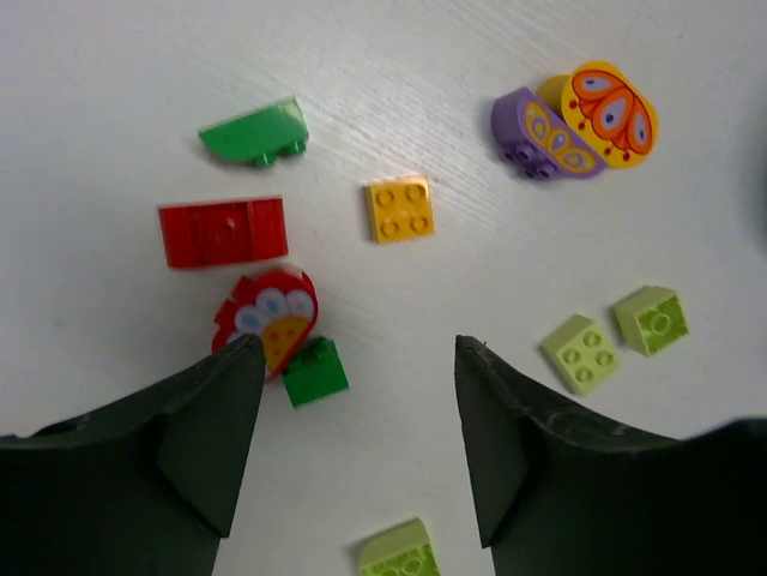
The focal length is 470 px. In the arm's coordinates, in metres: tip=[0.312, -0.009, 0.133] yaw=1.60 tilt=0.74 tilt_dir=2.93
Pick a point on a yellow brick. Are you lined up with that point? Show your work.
Yellow brick: at (398, 203)
Where the gripper would land if it went straight down: (319, 286)
Gap right in the picture ≈ 0.040 m
Gap up in the picture ≈ 0.046 m
Picture right, in the arm's axes = (cos(yaw), sin(yaw)) = (cos(1.60), sin(1.60)) = (-0.029, 1.000)
Picture up, in the arm's axes = (-sin(yaw), cos(yaw)) = (-1.000, -0.029)
Move = gap right × picture right + gap up × picture up = 0.040 × (-0.029, 1.000) + 0.046 × (-1.000, -0.029) = (-0.047, 0.039) m
Target = tip + move = (0.312, -0.009) + (-0.047, 0.039) = (0.265, 0.030) m
Distance to move = √((-0.047)² + 0.039²) = 0.061 m
Lined up (within 0.02 m)? 0.061 ≥ 0.02, so no
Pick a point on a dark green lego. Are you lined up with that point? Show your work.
Dark green lego: at (257, 137)
Where the gripper would land if it went straight down: (319, 286)
Gap right in the picture ≈ -0.031 m
Gap up in the picture ≈ 0.076 m
Picture right, in the arm's axes = (cos(yaw), sin(yaw)) = (cos(1.60), sin(1.60)) = (-0.029, 1.000)
Picture up, in the arm's axes = (-sin(yaw), cos(yaw)) = (-1.000, -0.029)
Move = gap right × picture right + gap up × picture up = -0.031 × (-0.029, 1.000) + 0.076 × (-1.000, -0.029) = (-0.075, -0.033) m
Target = tip + move = (0.312, -0.009) + (-0.075, -0.033) = (0.237, -0.042) m
Distance to move = √((-0.075)² + (-0.033)²) = 0.082 m
Lined up (within 0.02 m)? 0.082 ≥ 0.02, so no
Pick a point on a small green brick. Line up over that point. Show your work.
Small green brick: at (579, 351)
Where the gripper would land if it went straight down: (319, 286)
Gap right in the picture ≈ 0.153 m
Gap up in the picture ≈ -0.040 m
Picture right, in the arm's axes = (cos(yaw), sin(yaw)) = (cos(1.60), sin(1.60)) = (-0.029, 1.000)
Picture up, in the arm's axes = (-sin(yaw), cos(yaw)) = (-1.000, -0.029)
Move = gap right × picture right + gap up × picture up = 0.153 × (-0.029, 1.000) + (-0.040) × (-1.000, -0.029) = (0.036, 0.154) m
Target = tip + move = (0.312, -0.009) + (0.036, 0.154) = (0.348, 0.145) m
Distance to move = √(0.036² + 0.154²) = 0.158 m
Already lined up (within 0.02 m)? 0.158 ≥ 0.02, so no
